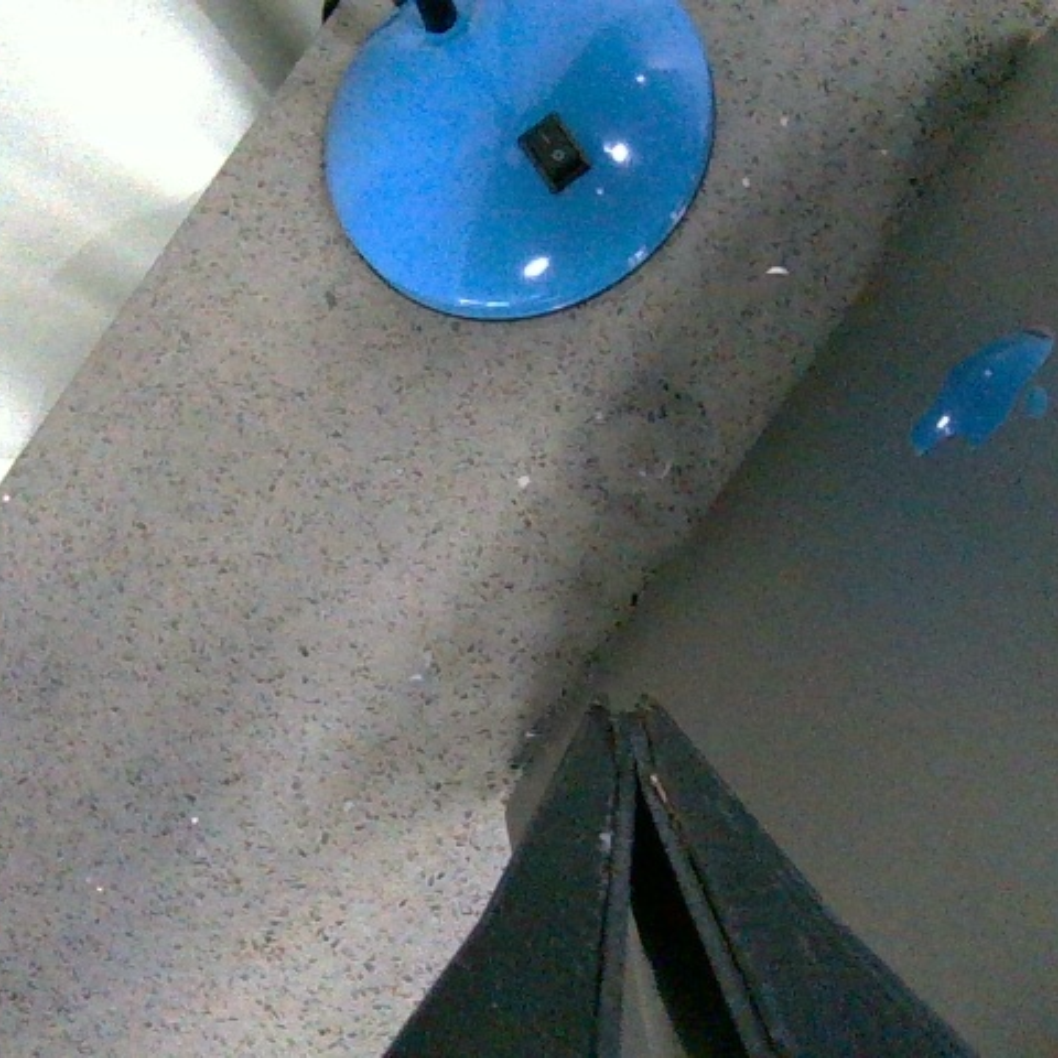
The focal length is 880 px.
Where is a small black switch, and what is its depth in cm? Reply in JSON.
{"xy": [547, 142], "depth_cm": 27.7}
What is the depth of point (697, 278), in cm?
29.6
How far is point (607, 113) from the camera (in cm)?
29.1
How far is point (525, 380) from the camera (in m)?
0.304
